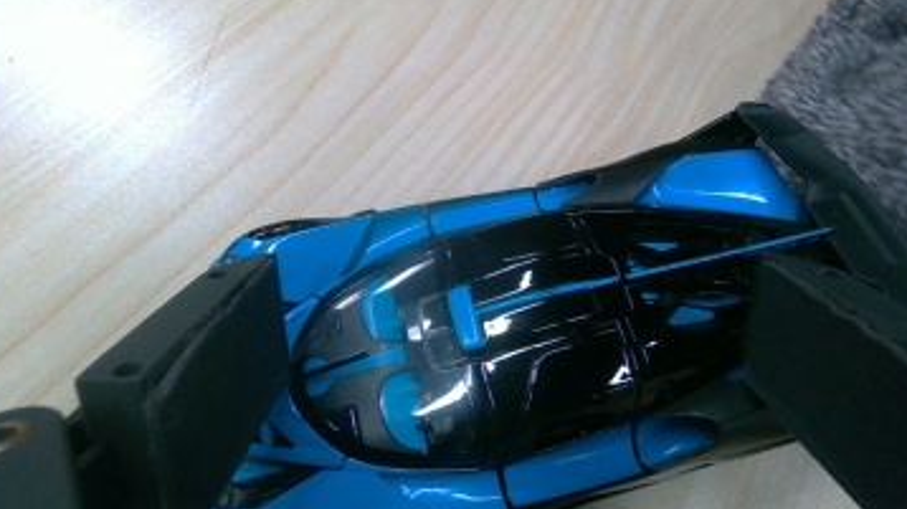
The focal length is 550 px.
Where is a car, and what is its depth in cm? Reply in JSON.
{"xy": [518, 320], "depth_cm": 9.4}
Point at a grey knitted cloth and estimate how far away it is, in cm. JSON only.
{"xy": [885, 79], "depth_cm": 14.1}
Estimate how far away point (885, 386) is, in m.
0.064
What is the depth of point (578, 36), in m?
0.184
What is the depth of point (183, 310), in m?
0.072
